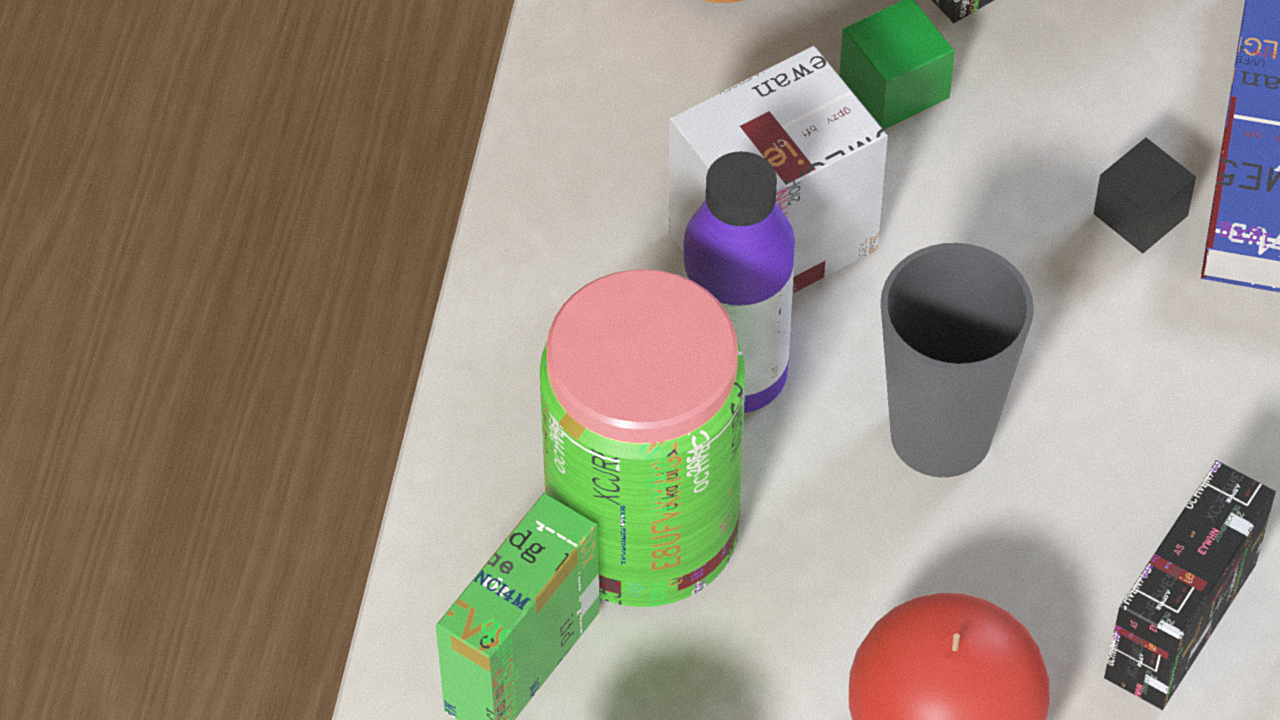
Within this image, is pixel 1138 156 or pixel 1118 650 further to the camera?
pixel 1138 156

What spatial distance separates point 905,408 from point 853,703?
14.4cm

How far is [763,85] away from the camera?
5.461 feet

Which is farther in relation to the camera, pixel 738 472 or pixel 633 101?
pixel 633 101

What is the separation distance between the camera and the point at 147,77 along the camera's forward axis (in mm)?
2706

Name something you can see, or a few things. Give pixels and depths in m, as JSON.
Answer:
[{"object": "cube", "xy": [1144, 195], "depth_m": 1.704}, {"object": "jar", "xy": [646, 430], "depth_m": 1.500}]

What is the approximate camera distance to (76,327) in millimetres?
2586

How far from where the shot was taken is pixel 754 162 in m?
1.571

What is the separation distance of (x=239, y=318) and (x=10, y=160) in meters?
0.220

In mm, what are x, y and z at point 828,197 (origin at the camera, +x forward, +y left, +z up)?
(1662, -84, 73)

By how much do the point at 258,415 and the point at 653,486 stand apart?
105.0 cm

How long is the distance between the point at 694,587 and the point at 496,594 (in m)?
0.113

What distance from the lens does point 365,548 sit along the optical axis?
248.8cm

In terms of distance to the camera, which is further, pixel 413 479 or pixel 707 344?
pixel 413 479

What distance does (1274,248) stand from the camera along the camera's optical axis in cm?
169.5

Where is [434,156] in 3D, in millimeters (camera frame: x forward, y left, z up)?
(2666, 148, 146)

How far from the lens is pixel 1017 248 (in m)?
1.726

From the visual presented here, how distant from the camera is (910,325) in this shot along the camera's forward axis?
163.1 centimetres
